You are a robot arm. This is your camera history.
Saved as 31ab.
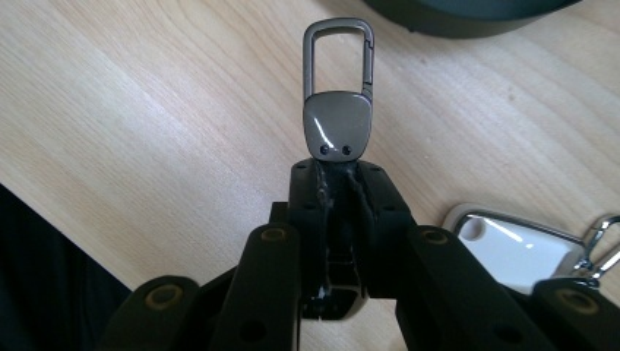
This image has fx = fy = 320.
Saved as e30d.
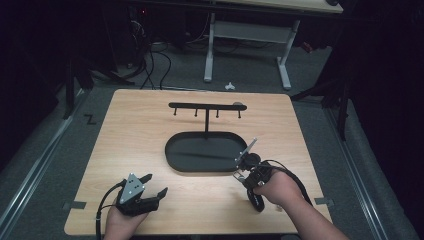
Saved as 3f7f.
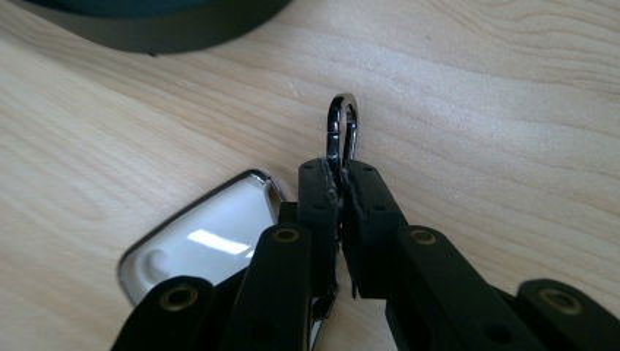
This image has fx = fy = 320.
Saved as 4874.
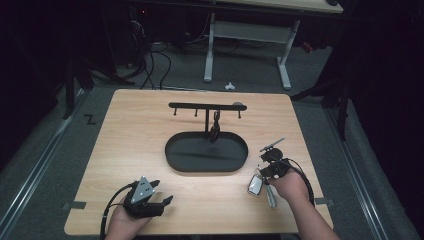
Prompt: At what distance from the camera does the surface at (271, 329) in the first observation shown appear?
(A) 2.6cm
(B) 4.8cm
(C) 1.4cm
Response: B

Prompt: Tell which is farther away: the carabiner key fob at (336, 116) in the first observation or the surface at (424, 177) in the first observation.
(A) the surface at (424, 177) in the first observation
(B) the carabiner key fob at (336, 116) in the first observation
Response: A

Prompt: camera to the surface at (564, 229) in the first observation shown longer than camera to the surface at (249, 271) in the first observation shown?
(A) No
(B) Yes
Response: B

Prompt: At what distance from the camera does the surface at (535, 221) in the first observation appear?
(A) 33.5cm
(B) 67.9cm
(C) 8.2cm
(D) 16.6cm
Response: D

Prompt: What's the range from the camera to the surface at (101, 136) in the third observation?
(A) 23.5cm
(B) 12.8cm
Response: B

